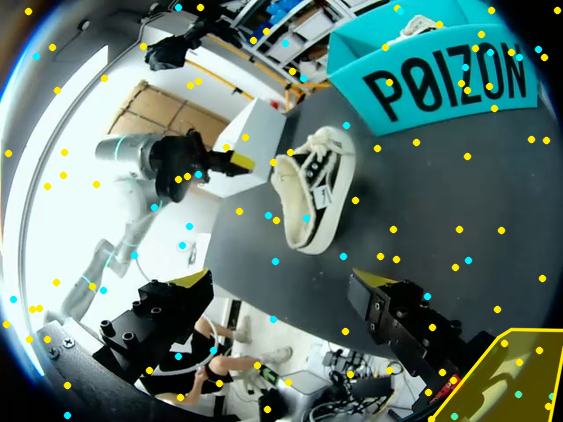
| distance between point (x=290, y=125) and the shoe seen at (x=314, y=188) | 41 cm |
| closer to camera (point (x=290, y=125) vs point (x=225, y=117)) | Point (x=290, y=125) |
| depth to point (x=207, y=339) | 103 cm |
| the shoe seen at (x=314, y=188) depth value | 28 cm |
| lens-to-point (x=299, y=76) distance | 219 cm |
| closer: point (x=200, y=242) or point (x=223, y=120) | Point (x=200, y=242) |
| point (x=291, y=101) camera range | 220 cm |
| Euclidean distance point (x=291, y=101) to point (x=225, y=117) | 95 cm |
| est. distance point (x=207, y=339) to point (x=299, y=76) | 319 cm |
